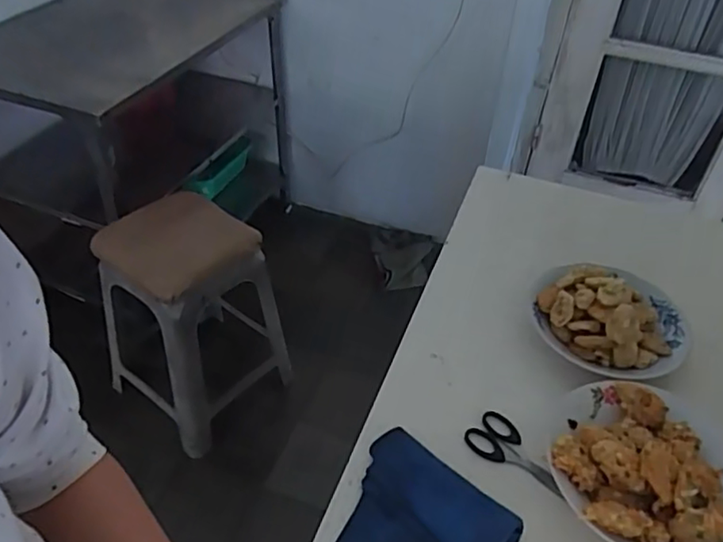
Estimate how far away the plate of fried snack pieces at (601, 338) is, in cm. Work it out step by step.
Edge pixels: (532, 304), (690, 344)
Physical size ~ 20.5 cm
Size in the image = sqrt((690 - 532)**2 + (344 - 304)**2) = 163 px
Focal length ~ 610 px
Depth = focal length * physical size / size in the image = 610 * 20.5 / 163 = 76.7 cm
